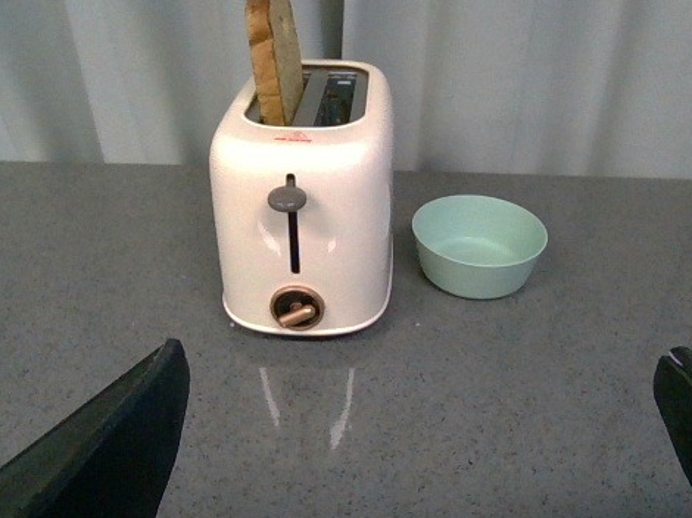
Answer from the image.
Q1. Along the viewing direction, how far away is the surface at (158, 224)?
a) 15.2 cm
b) 61.6 cm
c) 30.6 cm
A1. b) 61.6 cm

Q2. Along the viewing direction, how far away is the surface at (599, 245)?
a) 120.4 cm
b) 58.7 cm
A2. b) 58.7 cm

Q3. Along the viewing direction, how far away is the surface at (488, 471)?
a) 5.5 cm
b) 19.3 cm
c) 10.3 cm
d) 36.3 cm
A3. d) 36.3 cm

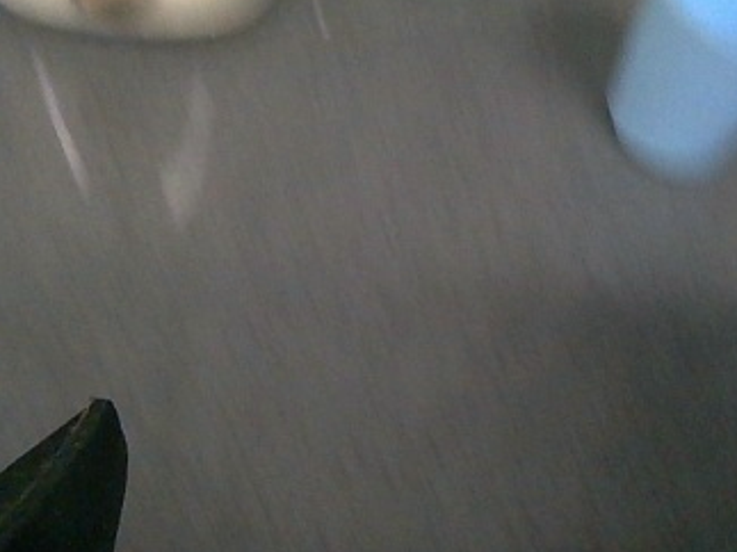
Q4. Along the viewing direction, how far away is the surface at (651, 361)?
a) 34.6 cm
b) 53.4 cm
c) 82.4 cm
A4. a) 34.6 cm

Q5. Along the viewing direction, how far away is the surface at (480, 331)?
a) 34.2 cm
b) 55.1 cm
A5. a) 34.2 cm

Q6. Along the viewing direction, how far away is the surface at (151, 85)?
a) 18.0 cm
b) 82.8 cm
c) 38.7 cm
d) 177.5 cm
A6. c) 38.7 cm

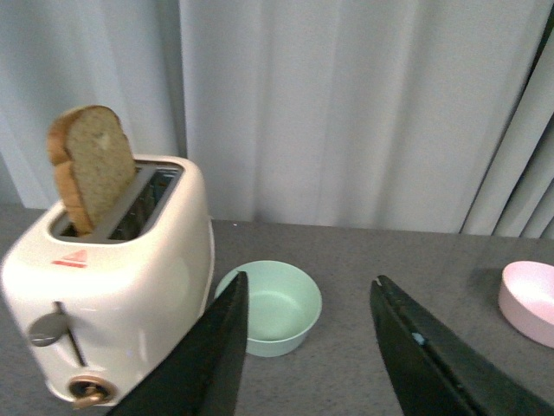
Q7. Along the viewing direction, how far away is the surface at (541, 29)?
a) 43.2 cm
b) 20.4 cm
c) 4.6 cm
d) 9.6 cm
A7. a) 43.2 cm

Q8. Along the viewing direction, how far away is the surface at (538, 40)?
a) 211.0 cm
b) 461.8 cm
c) 44.0 cm
d) 96.4 cm
A8. c) 44.0 cm

Q9. Along the viewing direction, how far away is the surface at (106, 269)?
a) 24.6 cm
b) 15.5 cm
A9. a) 24.6 cm

